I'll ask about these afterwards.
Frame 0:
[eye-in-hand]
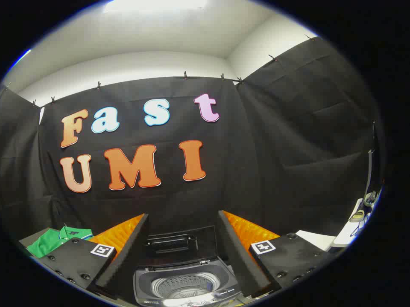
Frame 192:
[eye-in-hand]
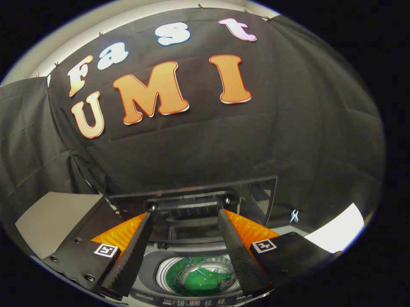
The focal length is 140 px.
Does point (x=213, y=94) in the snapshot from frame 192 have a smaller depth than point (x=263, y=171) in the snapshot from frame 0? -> Yes
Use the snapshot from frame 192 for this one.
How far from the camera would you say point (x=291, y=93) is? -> Approximately 60.7 centimetres
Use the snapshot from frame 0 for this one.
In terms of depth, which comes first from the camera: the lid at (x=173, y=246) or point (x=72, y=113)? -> The lid at (x=173, y=246)
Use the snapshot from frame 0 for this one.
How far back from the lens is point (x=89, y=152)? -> Approximately 76.3 centimetres
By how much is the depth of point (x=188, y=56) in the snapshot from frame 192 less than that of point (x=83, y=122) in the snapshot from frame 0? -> 23.6 centimetres
